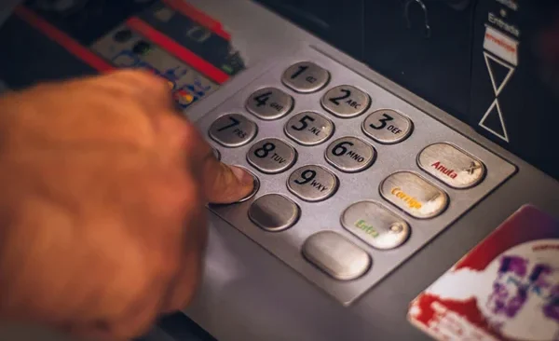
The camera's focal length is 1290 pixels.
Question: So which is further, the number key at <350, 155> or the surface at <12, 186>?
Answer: The number key at <350, 155>

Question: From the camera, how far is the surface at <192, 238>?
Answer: 0.305m

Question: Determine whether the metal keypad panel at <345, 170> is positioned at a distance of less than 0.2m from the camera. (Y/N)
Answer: N

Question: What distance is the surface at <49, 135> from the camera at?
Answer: 0.296m

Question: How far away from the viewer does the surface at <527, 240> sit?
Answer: 0.345m

